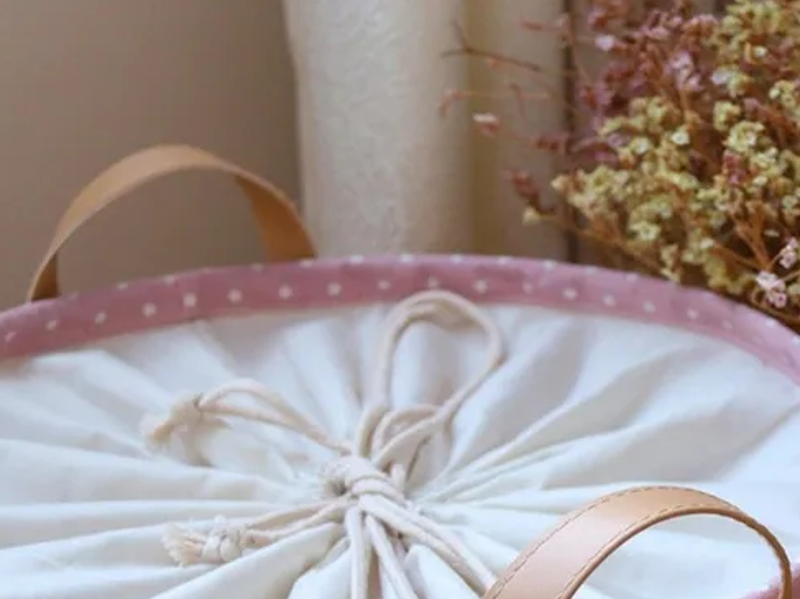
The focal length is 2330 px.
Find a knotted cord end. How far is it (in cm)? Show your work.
Position in the image: (207, 544)
Edges: (163, 547), (255, 542)
Size in the image = sqrt((255 - 163)^2 + (547 - 542)^2) = 92 px
Physical size ≈ 3.7 cm
Distance from the camera = focal length * physical size / size in the image = 2330 * 3.7 / 92 = 93.7 cm
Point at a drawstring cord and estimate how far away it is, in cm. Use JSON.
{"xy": [355, 481], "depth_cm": 96.6}
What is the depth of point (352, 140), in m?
1.135
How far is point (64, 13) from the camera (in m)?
1.201
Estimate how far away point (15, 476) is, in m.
0.972
